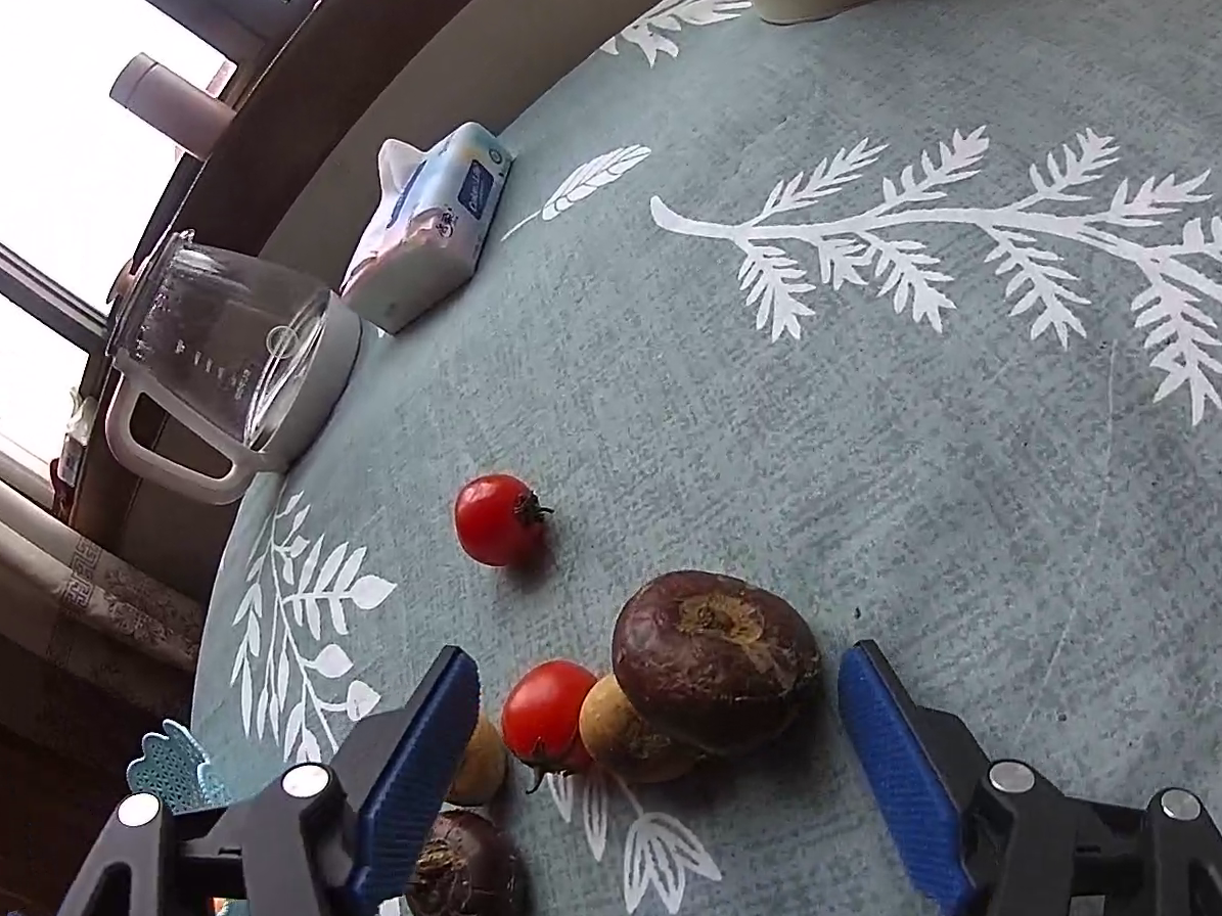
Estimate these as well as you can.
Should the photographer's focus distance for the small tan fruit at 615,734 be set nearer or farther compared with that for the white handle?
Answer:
nearer
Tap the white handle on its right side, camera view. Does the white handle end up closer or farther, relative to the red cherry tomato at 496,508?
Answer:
farther
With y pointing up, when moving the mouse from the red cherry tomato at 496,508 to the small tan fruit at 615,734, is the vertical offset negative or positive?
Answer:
negative
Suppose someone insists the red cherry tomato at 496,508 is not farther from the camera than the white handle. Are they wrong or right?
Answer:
right
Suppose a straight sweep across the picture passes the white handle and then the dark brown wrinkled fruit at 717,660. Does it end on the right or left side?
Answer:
right
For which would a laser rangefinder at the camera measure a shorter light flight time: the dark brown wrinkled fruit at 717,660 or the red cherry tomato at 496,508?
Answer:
the dark brown wrinkled fruit
